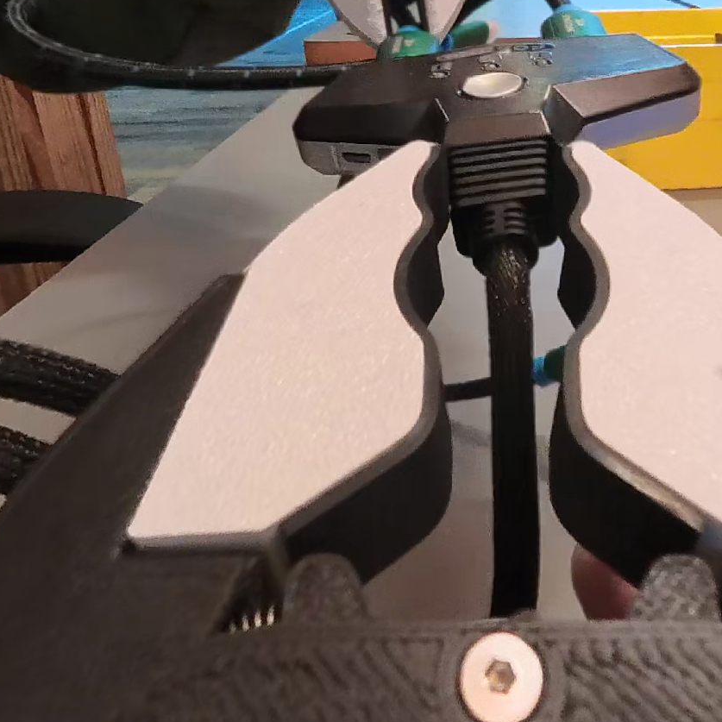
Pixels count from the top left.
The spot at pixel [541, 113] is how far from the spot at pixel [662, 305]? [m]
About 0.066m.

depth from camera for the spot at pixel [342, 721]
[m]
About 0.056m.

How far does the camera sit from the spot at pixel [685, 159]? [m]
About 0.425m.

I want to know how far the spot at pixel [437, 486] is from the camera. [m]
About 0.083m.

Where along the depth axis is the spot at pixel [541, 113], counting from the camera? [m]
About 0.133m.

Say whether the spot at pixel [417, 484] is located less than 0.1m from the camera that shot this.
Yes.

What is the Euclidean distance between the spot at pixel [645, 48] and the spot at pixel [417, 484]? [m]
About 0.134m.

